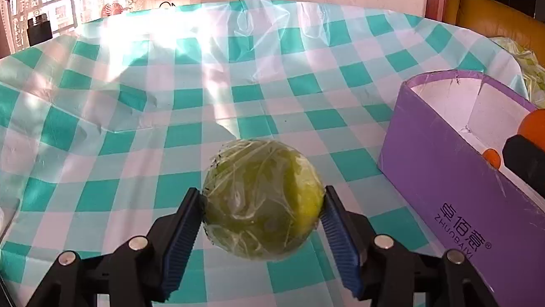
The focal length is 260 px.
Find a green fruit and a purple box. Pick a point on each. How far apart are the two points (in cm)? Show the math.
Green fruit: pixel (262, 190), depth ≈ 9.6 cm
Purple box: pixel (450, 171), depth ≈ 18.5 cm
Offset across the image ≈ 17.1 cm
Depth offset = 18.5 - 9.6 = 8.9 cm
Straight-line distance = √(offset across the image² + depth offset²) = √(17.1² + 8.9²) = 19.3 cm
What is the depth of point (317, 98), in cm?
47.0
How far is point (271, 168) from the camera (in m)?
0.100
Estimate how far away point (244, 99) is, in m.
0.470
